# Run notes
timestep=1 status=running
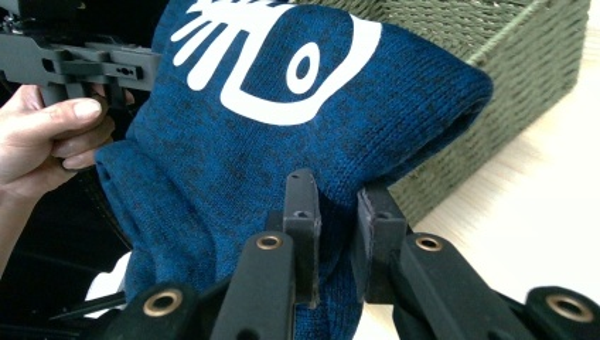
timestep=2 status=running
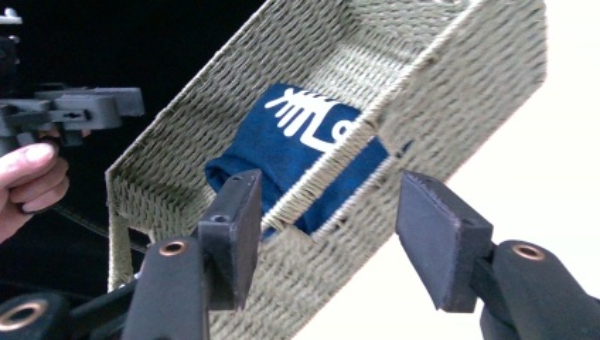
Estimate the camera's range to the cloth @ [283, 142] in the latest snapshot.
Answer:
12.4 inches
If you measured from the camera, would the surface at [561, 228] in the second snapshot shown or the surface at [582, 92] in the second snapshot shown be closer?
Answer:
the surface at [561, 228] in the second snapshot shown
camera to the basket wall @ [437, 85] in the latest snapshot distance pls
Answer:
7.9 inches
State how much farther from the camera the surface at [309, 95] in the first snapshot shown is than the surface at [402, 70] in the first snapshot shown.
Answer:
1.6 inches
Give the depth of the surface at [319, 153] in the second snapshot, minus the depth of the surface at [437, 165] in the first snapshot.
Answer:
1.9 inches
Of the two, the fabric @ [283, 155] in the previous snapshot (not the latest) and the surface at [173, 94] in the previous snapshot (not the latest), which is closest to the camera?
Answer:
the fabric @ [283, 155] in the previous snapshot (not the latest)
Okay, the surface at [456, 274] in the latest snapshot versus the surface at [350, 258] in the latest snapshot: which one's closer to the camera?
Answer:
the surface at [456, 274] in the latest snapshot
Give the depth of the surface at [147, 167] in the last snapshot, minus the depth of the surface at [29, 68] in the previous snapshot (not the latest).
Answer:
7.8 inches
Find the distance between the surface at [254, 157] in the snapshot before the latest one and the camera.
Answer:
6.3 inches
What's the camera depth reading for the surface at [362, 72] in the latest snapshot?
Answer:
15.3 inches
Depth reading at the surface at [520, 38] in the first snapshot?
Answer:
8.0 inches
